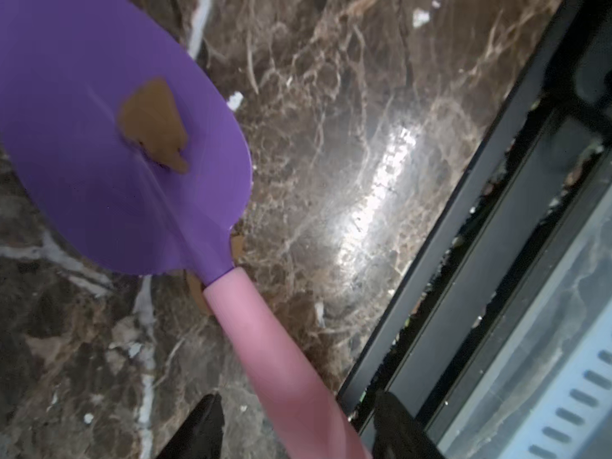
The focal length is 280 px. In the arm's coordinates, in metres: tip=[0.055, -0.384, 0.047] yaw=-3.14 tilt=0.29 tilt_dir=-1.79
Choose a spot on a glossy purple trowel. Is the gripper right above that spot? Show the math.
Glossy purple trowel: pixel (63, 56)
Going straight down, the gripper lands at: (293, 403)
Offset right in the image ~ -0.072 m
Offset up in the image ~ 0.106 m
Image right, in the arm's axes = (cos(yaw), sin(yaw)) = (cos(-3.14), sin(-3.14)) = (-1.000, -0.002)
Image up, in the arm's axes = (-sin(yaw), cos(yaw)) = (0.002, -1.000)
Move = offset right * image right + offset up * image up = -0.072 * (-1.000, -0.002) + 0.106 * (0.002, -1.000) = (0.072, -0.106) m
New position = tip + move = (0.055, -0.384) + (0.072, -0.106) = (0.127, -0.490) m
Length of the move = sqrt(0.072**2 + (-0.106)**2) = 0.128 m
Lined up (within 0.02 m)? 0.128 >= 0.02, so no
